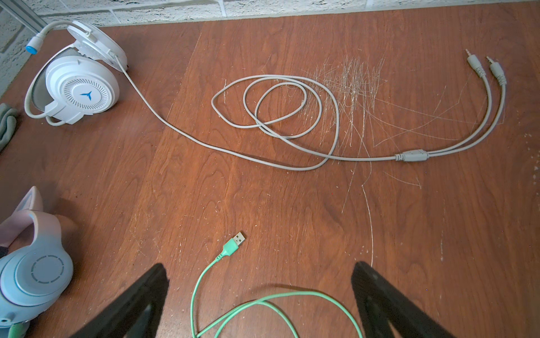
Distance between end-effector fingertips and the splitter?
About 250 millimetres

Distance between end-effector fingertips and the USB plug?
About 162 millimetres

Distance between end-effector fingertips and the white headphones?
About 424 millimetres

